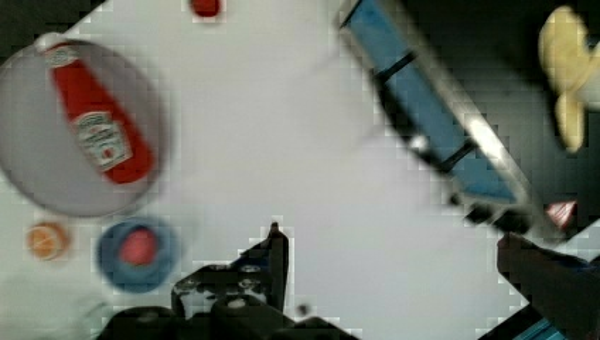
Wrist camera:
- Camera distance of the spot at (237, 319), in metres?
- 0.093 m.
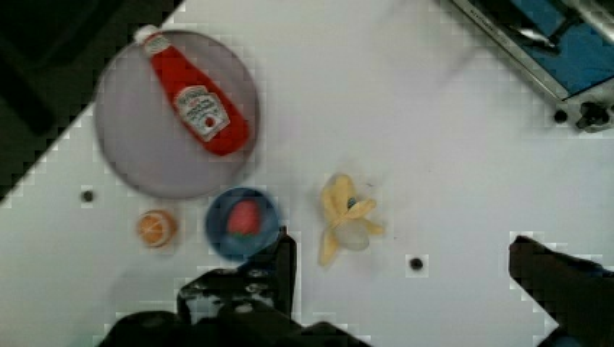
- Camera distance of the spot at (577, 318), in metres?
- 0.128 m.
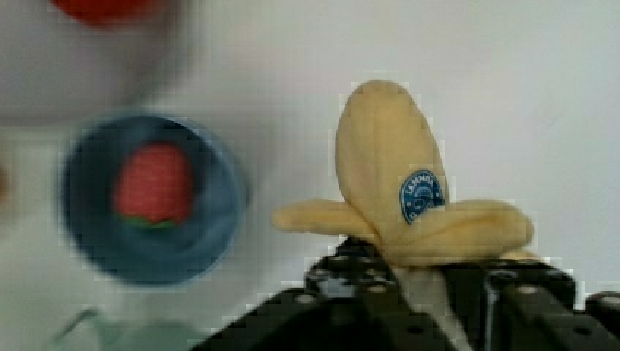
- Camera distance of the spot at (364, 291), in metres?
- 0.111 m.
